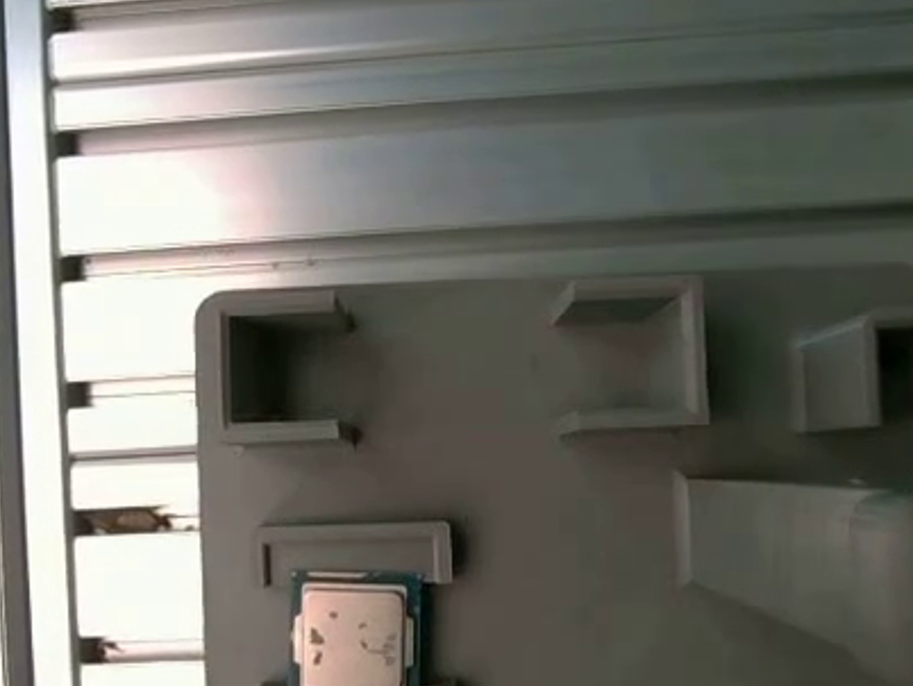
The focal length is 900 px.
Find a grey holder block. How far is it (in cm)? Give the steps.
Position in the image: (659, 305)
Edge pixels: (625, 278), (634, 427)
Size in pixels = √((634 - 625)² + (427 - 278)²) = 149 px
Actual size ≈ 3.8 cm
Distance = focal length × actual size / size in pixels = 900 × 3.8 / 149 = 23.0 cm
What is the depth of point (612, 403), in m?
0.265
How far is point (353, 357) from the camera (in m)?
0.269
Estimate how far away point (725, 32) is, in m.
0.272
